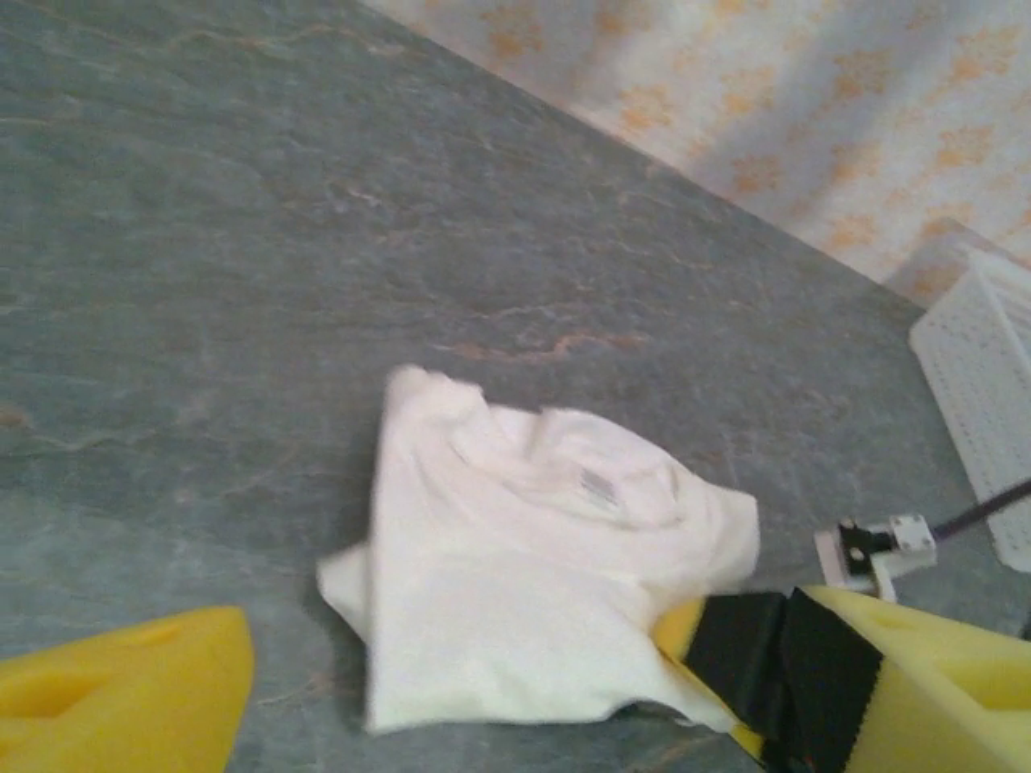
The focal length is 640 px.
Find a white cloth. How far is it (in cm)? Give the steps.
Pixel: (535, 540)
Opposite edges: (512, 722), (561, 411)
Apparent size = sqrt((561 - 512)^2 + (722 - 411)^2) = 315 px
Physical size: about 16.2 cm
Distance from the camera = focal length * physical size / apparent size = 640 * 16.2 / 315 = 32.9 cm
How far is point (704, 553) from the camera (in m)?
0.362
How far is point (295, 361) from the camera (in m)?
0.347
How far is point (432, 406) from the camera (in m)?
0.326
